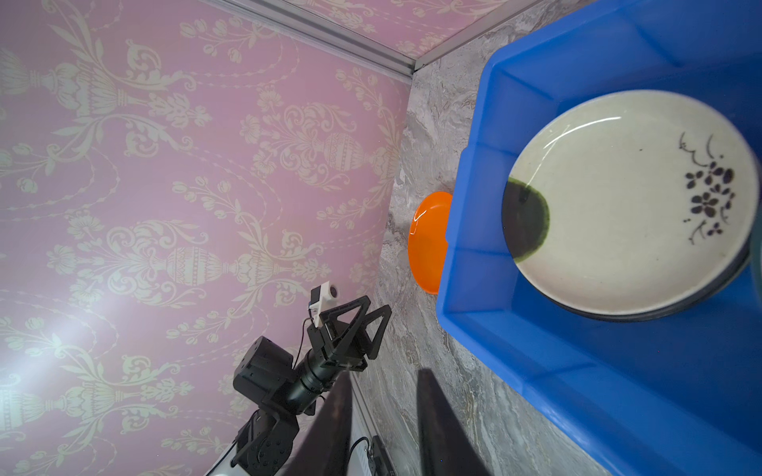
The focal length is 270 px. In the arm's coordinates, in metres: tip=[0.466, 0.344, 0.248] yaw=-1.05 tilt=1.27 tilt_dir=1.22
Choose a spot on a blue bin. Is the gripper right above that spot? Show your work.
Blue bin: at (649, 390)
Going straight down, the gripper lands at: (667, 359)
Offset right in the image ≈ -0.016 m
Offset up in the image ≈ -0.021 m
Image right, in the arm's axes = (cos(yaw), sin(yaw)) = (cos(-1.05), sin(-1.05)) = (0.498, -0.867)
Image up, in the arm's axes = (-sin(yaw), cos(yaw)) = (0.867, 0.498)
Move = offset right × image right + offset up × image up = -0.016 × (0.498, -0.867) + (-0.021) × (0.867, 0.498) = (-0.026, 0.003) m
Target = tip + move = (0.466, 0.344) + (-0.026, 0.003) = (0.440, 0.347) m
Length of the move = √((-0.026)² + 0.003²) = 0.026 m
Lined up (within 0.02 m)? 0.026 ≥ 0.02, so no
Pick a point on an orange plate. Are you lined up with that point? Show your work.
Orange plate: at (427, 245)
Going straight down, the gripper lands at: (667, 359)
Offset right in the image ≈ -0.256 m
Offset up in the image ≈ 0.150 m
Image right, in the arm's axes = (cos(yaw), sin(yaw)) = (cos(-1.05), sin(-1.05)) = (0.498, -0.867)
Image up, in the arm's axes = (-sin(yaw), cos(yaw)) = (0.867, 0.498)
Move = offset right × image right + offset up × image up = -0.256 × (0.498, -0.867) + 0.150 × (0.867, 0.498) = (0.003, 0.297) m
Target = tip + move = (0.466, 0.344) + (0.003, 0.297) = (0.469, 0.641) m
Length of the move = √(0.003² + 0.297²) = 0.297 m
Lined up (within 0.02 m)? 0.297 ≥ 0.02, so no
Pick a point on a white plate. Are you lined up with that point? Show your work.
White plate: at (625, 237)
Going straight down, the gripper lands at: (667, 359)
Offset right in the image ≈ 0.006 m (as if seen from straight overhead; perspective puts the point's pixel left of the landing spot)
Offset up in the image ≈ 0.079 m
Image right, in the arm's axes = (cos(yaw), sin(yaw)) = (cos(-1.05), sin(-1.05)) = (0.498, -0.867)
Image up, in the arm's axes = (-sin(yaw), cos(yaw)) = (0.867, 0.498)
Move = offset right × image right + offset up × image up = 0.006 × (0.498, -0.867) + 0.079 × (0.867, 0.498) = (0.071, 0.034) m
Target = tip + move = (0.466, 0.344) + (0.071, 0.034) = (0.537, 0.378) m
Length of the move = √(0.071² + 0.034²) = 0.079 m
Lined up (within 0.02 m)? 0.079 ≥ 0.02, so no
